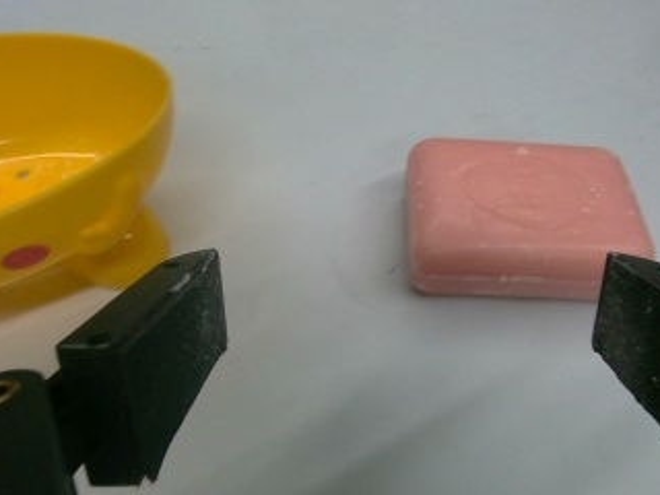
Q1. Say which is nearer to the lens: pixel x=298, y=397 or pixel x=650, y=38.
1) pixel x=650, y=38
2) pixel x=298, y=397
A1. 2

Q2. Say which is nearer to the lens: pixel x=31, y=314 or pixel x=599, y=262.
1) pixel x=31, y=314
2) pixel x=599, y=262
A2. 2

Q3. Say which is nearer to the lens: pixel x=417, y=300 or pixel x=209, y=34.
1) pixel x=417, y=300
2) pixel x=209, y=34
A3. 1

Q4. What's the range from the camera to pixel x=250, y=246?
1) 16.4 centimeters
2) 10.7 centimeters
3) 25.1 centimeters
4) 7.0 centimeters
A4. 1

